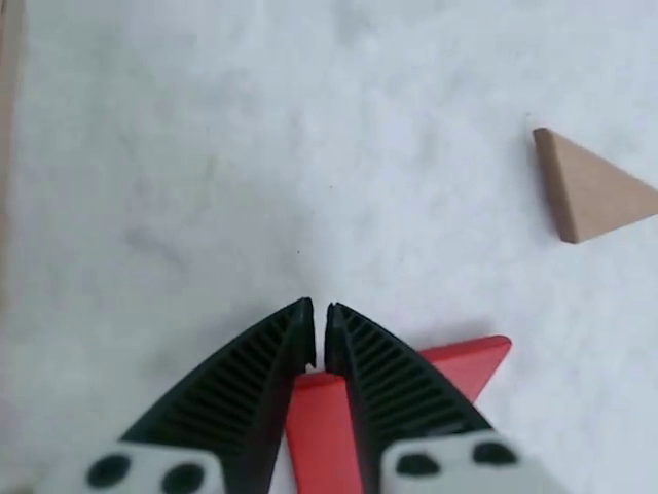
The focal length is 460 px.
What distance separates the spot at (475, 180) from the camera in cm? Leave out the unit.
13.2
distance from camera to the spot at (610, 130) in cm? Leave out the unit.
13.5
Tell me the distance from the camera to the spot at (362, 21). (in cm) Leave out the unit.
12.6
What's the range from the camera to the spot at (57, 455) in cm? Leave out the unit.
12.7
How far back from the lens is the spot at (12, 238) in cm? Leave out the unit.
12.1
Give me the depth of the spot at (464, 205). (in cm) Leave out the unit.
13.3
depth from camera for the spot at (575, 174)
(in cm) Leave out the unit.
12.7
